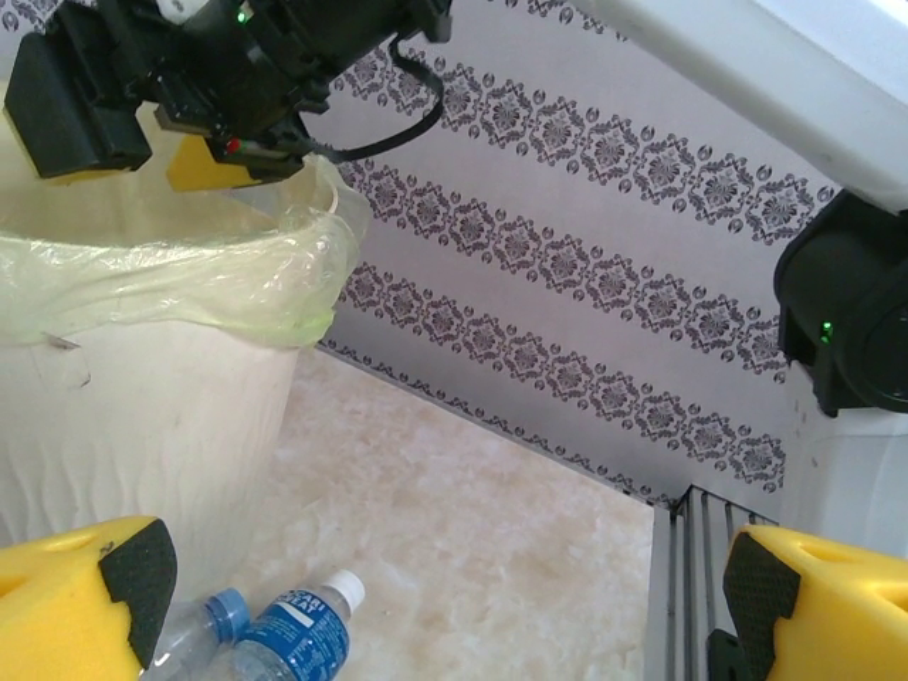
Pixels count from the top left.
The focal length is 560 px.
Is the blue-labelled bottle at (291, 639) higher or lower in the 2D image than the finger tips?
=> lower
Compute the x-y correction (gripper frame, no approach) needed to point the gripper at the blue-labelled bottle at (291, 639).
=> 9.6 cm to the left, 23.9 cm down
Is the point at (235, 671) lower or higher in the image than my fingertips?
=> lower
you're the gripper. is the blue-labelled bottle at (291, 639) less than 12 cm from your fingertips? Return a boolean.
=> false
